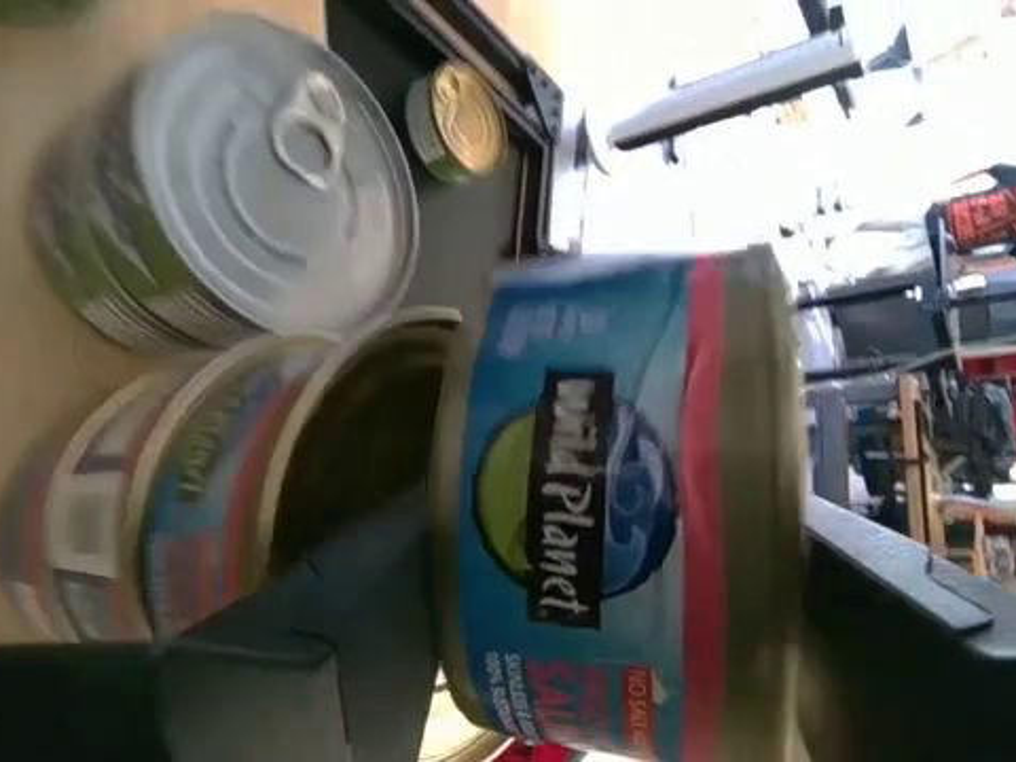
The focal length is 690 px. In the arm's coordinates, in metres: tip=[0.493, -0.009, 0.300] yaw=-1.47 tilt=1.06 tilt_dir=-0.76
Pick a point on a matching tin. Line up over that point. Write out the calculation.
Matching tin: pixel (170, 519)
Going straight down, the gripper lands at: (146, 522)
Error right in the picture ≈ -0.037 m (as if seen from straight overhead; perspective puts the point's pixel right of the landing spot)
Error up in the picture ≈ -0.003 m
Picture right, in the arm's axes = (cos(yaw), sin(yaw)) = (cos(-1.47), sin(-1.47)) = (0.101, -0.995)
Picture up, in the arm's axes = (-sin(yaw), cos(yaw)) = (0.995, 0.101)
Move = error right × picture right + error up × picture up = -0.037 × (0.101, -0.995) + (-0.003) × (0.995, 0.101) = (-0.007, 0.037) m
Goal = tip + move = (0.493, -0.009) + (-0.007, 0.037) = (0.486, 0.028) m
Distance to move = √((-0.007)² + 0.037²) = 0.038 m
Lined up to begin with (within 0.02 m)? 0.038 ≥ 0.02, so no
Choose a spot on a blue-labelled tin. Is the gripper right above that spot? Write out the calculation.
Blue-labelled tin: pixel (612, 498)
Going straight down, the gripper lands at: (146, 522)
Error right in the picture ≈ -0.026 m (as if seen from straight overhead; perspective puts the point's pixel right of the landing spot)
Error up in the picture ≈ -0.002 m
Picture right, in the arm's axes = (cos(yaw), sin(yaw)) = (cos(-1.47), sin(-1.47)) = (0.101, -0.995)
Picture up, in the arm's axes = (-sin(yaw), cos(yaw)) = (0.995, 0.101)
Move = error right × picture right + error up × picture up = -0.026 × (0.101, -0.995) + (-0.002) × (0.995, 0.101) = (-0.005, 0.026) m
Goal = tip + move = (0.493, -0.009) + (-0.005, 0.026) = (0.488, 0.017) m
Distance to move = √((-0.005)² + 0.026²) = 0.026 m
Lined up (within 0.02 m)? 0.026 ≥ 0.02, so no
